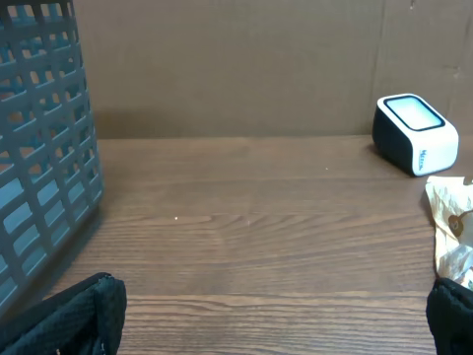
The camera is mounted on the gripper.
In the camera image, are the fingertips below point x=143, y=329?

no

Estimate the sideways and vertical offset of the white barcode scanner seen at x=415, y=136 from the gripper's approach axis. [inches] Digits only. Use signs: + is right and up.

+8.0, -3.0

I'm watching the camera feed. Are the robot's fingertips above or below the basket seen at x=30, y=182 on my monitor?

below

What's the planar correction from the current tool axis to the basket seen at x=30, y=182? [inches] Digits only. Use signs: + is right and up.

-7.7, -1.7

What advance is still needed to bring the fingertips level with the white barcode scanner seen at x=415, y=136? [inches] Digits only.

14.4

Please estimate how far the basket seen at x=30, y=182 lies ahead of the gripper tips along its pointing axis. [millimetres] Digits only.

156

